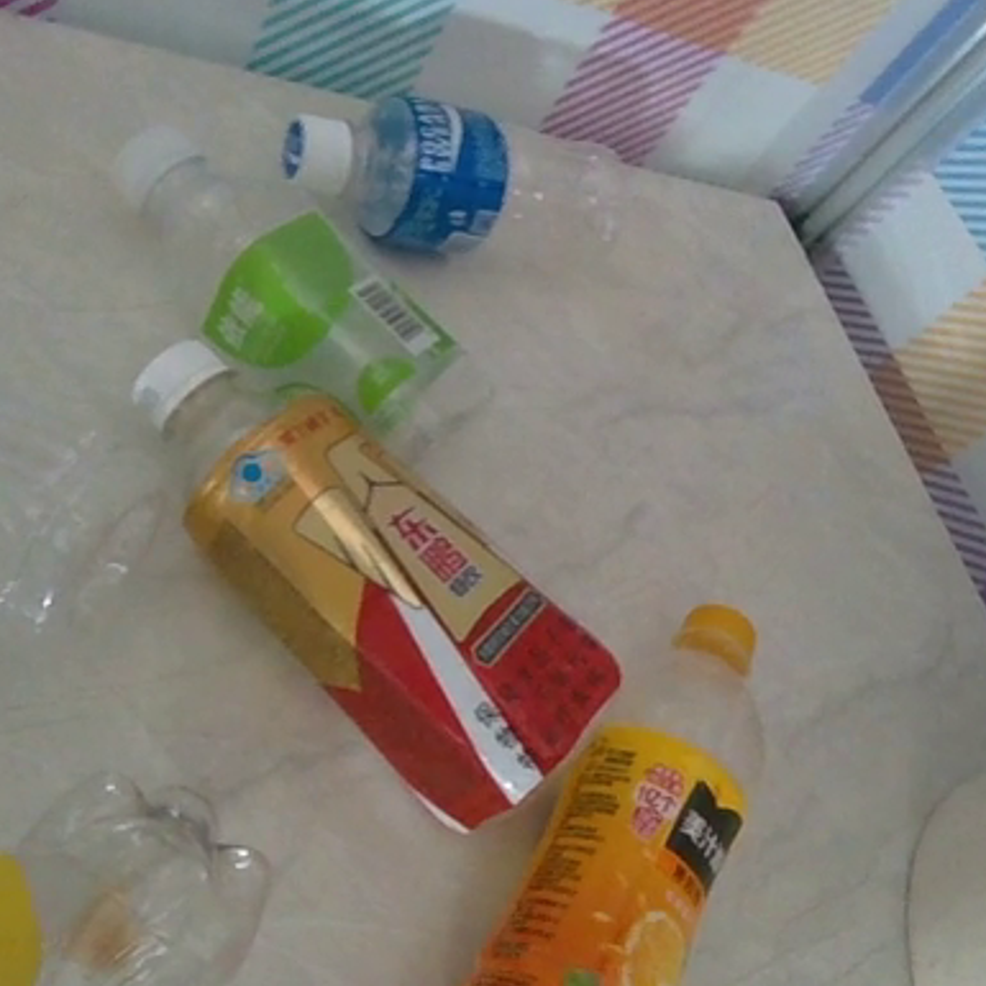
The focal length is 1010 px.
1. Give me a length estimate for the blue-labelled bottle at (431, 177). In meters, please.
0.163
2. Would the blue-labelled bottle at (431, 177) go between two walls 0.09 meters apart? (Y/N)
Y
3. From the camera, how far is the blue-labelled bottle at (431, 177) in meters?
0.425
